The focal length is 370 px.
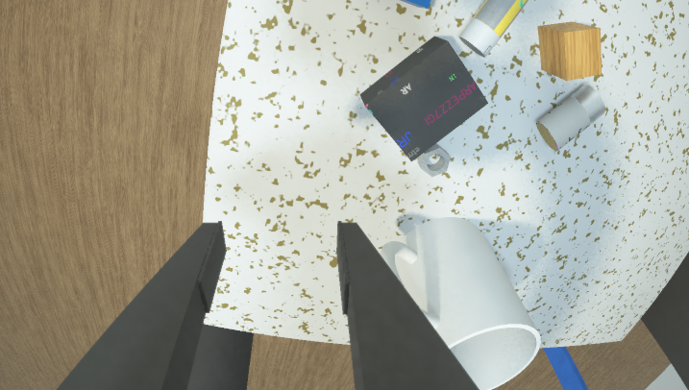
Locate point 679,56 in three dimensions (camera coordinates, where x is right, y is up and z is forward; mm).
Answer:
(304, 121, 222)

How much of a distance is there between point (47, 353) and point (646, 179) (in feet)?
9.942

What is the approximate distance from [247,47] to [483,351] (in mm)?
271

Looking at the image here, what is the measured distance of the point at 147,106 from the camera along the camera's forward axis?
44.02 inches

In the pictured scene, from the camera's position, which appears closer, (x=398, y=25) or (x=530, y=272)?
(x=398, y=25)

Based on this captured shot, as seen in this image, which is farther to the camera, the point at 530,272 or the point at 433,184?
the point at 530,272

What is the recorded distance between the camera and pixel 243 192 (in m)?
0.259

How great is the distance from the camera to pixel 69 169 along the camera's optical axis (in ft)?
3.939

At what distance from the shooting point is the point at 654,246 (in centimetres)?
33.8

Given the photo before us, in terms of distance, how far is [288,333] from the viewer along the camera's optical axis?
0.341 meters

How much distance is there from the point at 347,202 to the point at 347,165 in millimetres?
29

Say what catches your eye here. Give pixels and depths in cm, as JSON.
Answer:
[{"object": "nut", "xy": [438, 164], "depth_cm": 25.5}, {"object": "cube", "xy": [570, 50], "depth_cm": 19.0}, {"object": "box", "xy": [424, 97], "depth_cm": 20.6}, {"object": "mug", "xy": [466, 298], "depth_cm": 21.1}, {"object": "battery", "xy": [503, 6], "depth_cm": 18.6}]

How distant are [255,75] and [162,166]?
1.186 m

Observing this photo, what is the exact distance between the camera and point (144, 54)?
3.372 ft

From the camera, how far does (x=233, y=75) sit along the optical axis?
0.708 ft

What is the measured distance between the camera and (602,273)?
0.345 meters

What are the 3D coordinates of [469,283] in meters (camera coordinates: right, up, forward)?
(0.078, -0.056, 0.220)
